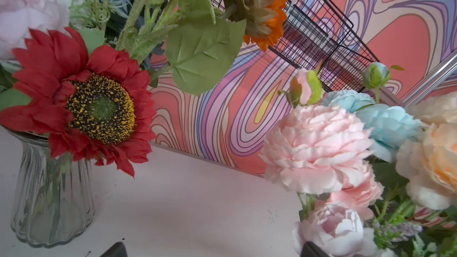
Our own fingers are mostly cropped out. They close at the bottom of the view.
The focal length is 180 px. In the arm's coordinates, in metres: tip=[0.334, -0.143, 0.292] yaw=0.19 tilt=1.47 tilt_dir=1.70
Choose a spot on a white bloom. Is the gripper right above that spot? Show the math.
White bloom: at (5, 24)
Going straight down, the gripper lands: below the picture
Error right in the picture ≈ -0.142 m
Error up in the picture ≈ 0.068 m
Picture right, in the arm's axes = (cos(yaw), sin(yaw)) = (cos(0.19), sin(0.19)) = (0.982, 0.189)
Picture up, in the arm's axes = (-sin(yaw), cos(yaw)) = (-0.189, 0.982)
Move = error right × picture right + error up × picture up = -0.142 × (0.982, 0.189) + 0.068 × (-0.189, 0.982) = (-0.152, 0.040) m
New position = tip + move = (0.334, -0.143) + (-0.152, 0.040) = (0.182, -0.103) m
Distance to move = √((-0.152)² + 0.040²) = 0.157 m
Lined up (within 0.02 m)? 0.157 ≥ 0.02, so no
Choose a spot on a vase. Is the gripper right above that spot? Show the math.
Vase: at (53, 202)
Going straight down, the gripper lands: below the picture
Error right in the picture ≈ -0.142 m
Error up in the picture ≈ 0.122 m
Picture right, in the arm's axes = (cos(yaw), sin(yaw)) = (cos(0.19), sin(0.19)) = (0.982, 0.189)
Picture up, in the arm's axes = (-sin(yaw), cos(yaw)) = (-0.189, 0.982)
Move = error right × picture right + error up × picture up = -0.142 × (0.982, 0.189) + 0.122 × (-0.189, 0.982) = (-0.163, 0.093) m
New position = tip + move = (0.334, -0.143) + (-0.163, 0.093) = (0.171, -0.050) m
Distance to move = √((-0.163)² + 0.093²) = 0.188 m
Lined up (within 0.02 m)? 0.188 ≥ 0.02, so no
